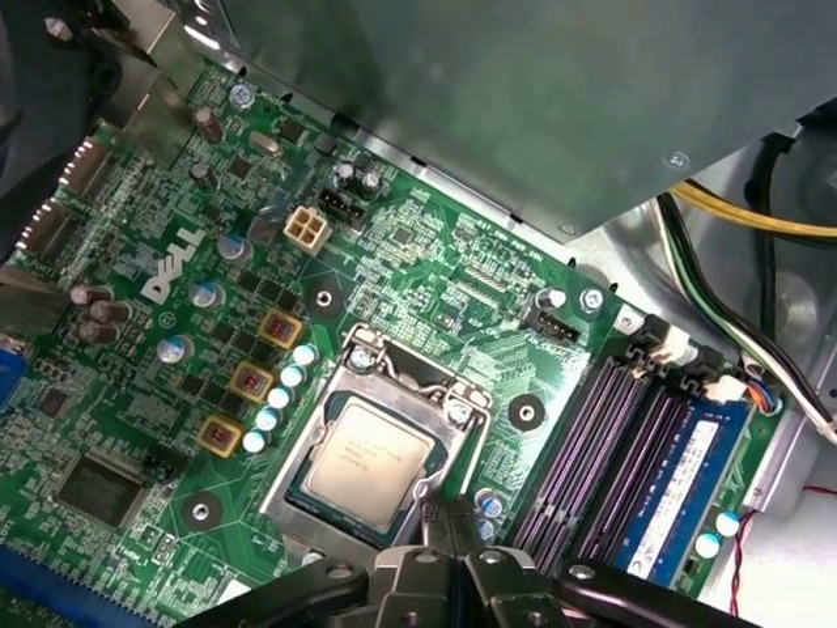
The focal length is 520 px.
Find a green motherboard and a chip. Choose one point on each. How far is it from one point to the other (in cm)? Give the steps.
Green motherboard: pixel (434, 275), depth ≈ 17.0 cm
Chip: pixel (100, 491), depth ≈ 15.3 cm
Difference across the image ≈ 12.0 cm
Depth difference = 17.0 − 15.3 = 1.7 cm
Total distance = √(difference across the image² + depth difference²) = √(12.0² + 1.7²) = 12.1 cm
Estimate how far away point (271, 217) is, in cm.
16.5
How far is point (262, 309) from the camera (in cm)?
16.4
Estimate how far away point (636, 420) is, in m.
0.169
